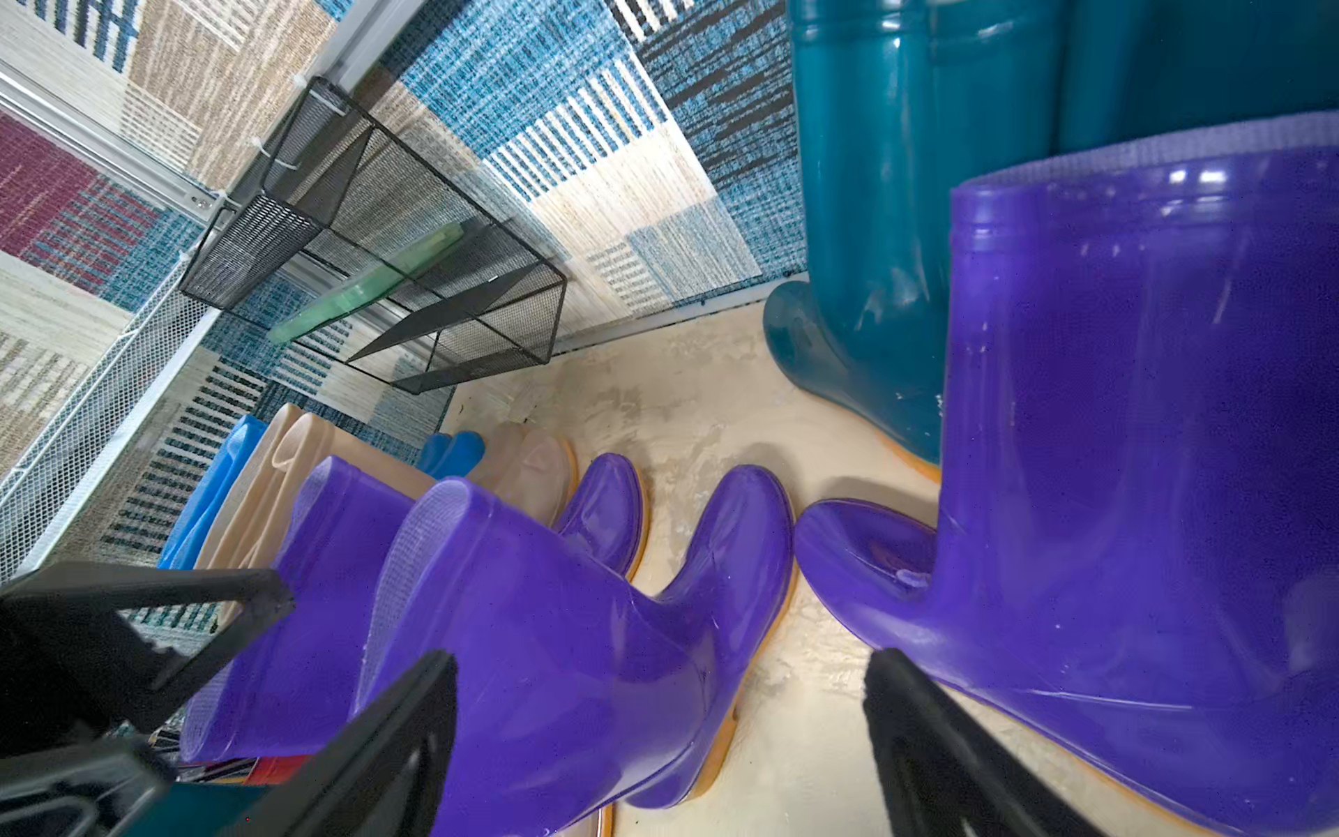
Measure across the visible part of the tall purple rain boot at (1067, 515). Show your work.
Actual span ≈ 24.6 cm
Edge pixels: (1067, 157), (1067, 747)
Span in the image = 747 − 157 = 590 px
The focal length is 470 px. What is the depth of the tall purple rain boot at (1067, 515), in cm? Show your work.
Distance = focal length × actual span / span in the image = 470 × 24.6 / 590 = 19.6 cm
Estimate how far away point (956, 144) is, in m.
0.193
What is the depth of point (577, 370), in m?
0.687
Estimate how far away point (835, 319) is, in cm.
31.7
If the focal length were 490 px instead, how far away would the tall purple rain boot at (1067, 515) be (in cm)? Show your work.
Distance = focal length × actual span / span in the image = 490 × 24.6 / 590 = 20.4 cm
